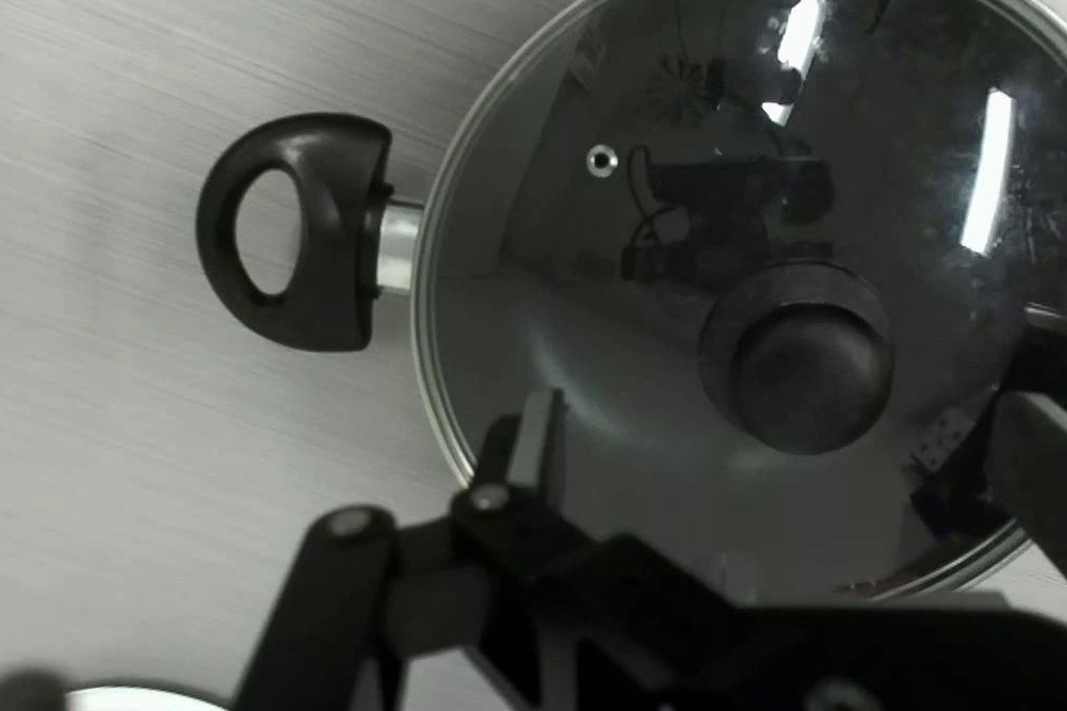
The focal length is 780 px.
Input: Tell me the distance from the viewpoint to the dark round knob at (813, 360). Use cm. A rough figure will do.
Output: 23 centimeters
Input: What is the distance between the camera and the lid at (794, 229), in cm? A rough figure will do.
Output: 26 centimeters
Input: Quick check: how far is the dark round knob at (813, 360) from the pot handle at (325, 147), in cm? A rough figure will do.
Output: 17 centimeters
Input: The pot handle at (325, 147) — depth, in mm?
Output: 261 millimeters
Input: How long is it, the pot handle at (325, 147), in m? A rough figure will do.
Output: 0.08 meters
